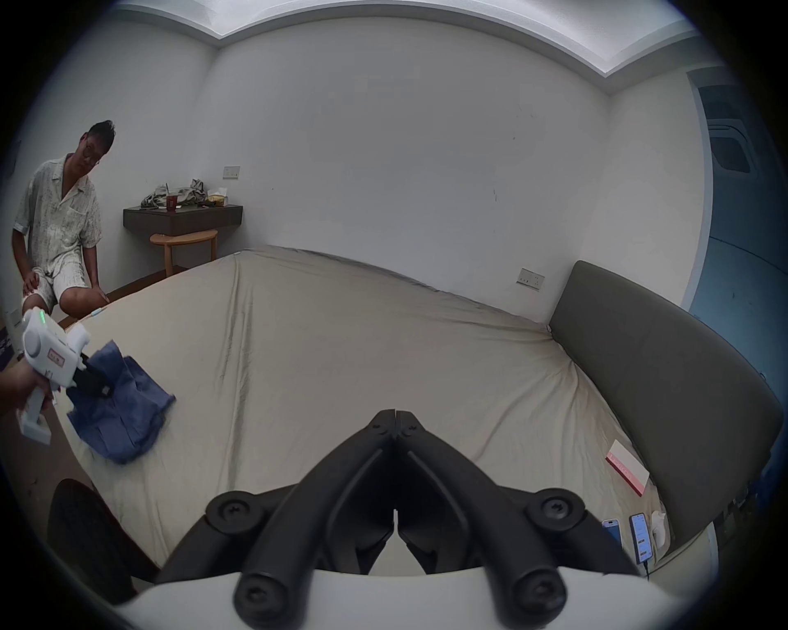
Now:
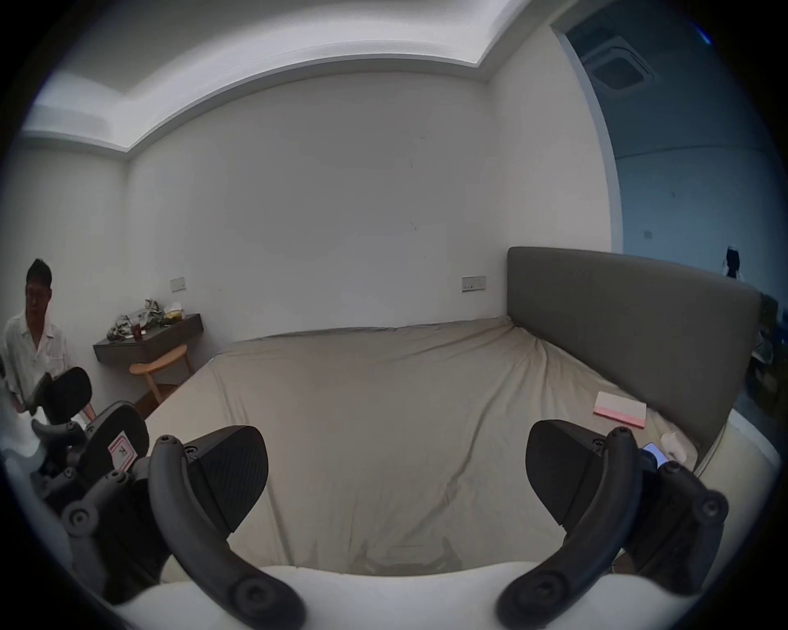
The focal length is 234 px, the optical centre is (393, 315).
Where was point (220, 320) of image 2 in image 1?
[261, 219]
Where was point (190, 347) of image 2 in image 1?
[221, 234]
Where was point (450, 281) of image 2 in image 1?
[509, 267]
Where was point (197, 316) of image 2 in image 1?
[239, 208]
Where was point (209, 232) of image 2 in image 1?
[281, 129]
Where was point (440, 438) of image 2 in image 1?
[457, 418]
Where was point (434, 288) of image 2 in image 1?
[490, 267]
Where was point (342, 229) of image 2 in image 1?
[422, 170]
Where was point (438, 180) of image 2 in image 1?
[534, 163]
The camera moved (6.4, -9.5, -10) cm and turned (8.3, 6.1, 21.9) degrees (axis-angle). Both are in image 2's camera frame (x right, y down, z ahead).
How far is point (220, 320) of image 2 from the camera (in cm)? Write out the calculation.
In image 1: (261, 219)
Lens distortion: too large to triangulate
Estimated depth ≈ 141.3 cm
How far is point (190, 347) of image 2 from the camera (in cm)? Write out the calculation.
In image 1: (221, 234)
Lens distortion: too large to triangulate
Estimated depth ≈ 143.6 cm
